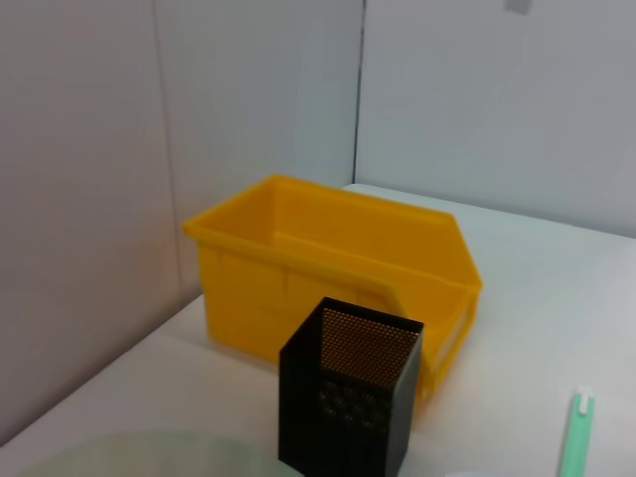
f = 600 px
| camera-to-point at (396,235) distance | 539mm |
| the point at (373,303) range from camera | 428mm |
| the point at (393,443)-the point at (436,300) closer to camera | the point at (393,443) |
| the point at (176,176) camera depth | 551mm |
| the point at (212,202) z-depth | 609mm |
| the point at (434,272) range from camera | 538mm |
